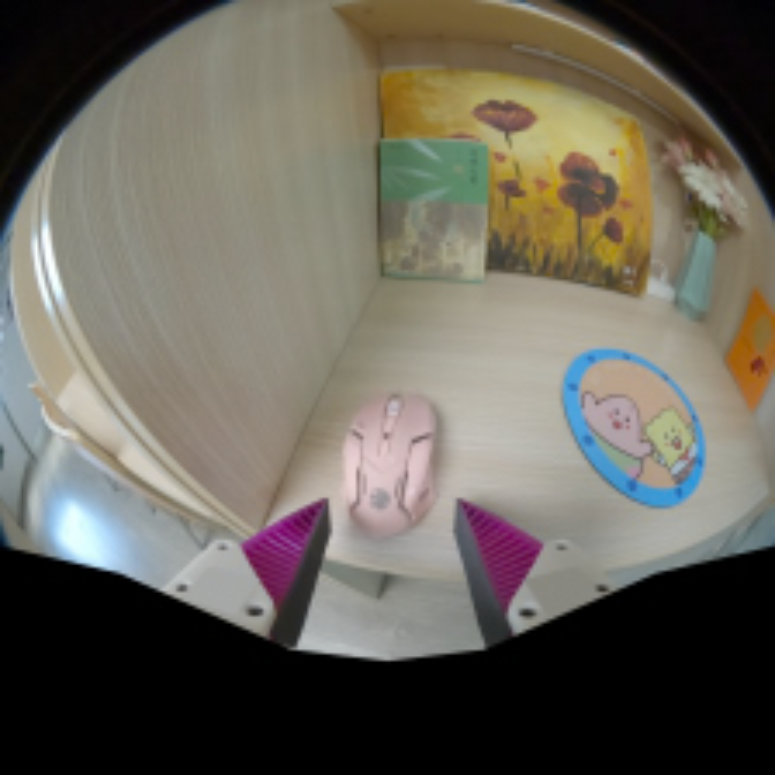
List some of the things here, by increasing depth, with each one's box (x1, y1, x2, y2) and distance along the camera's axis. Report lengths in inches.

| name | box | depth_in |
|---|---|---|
| pink computer mouse | [343, 394, 436, 536] | 8.1 |
| green book | [381, 138, 488, 280] | 15.1 |

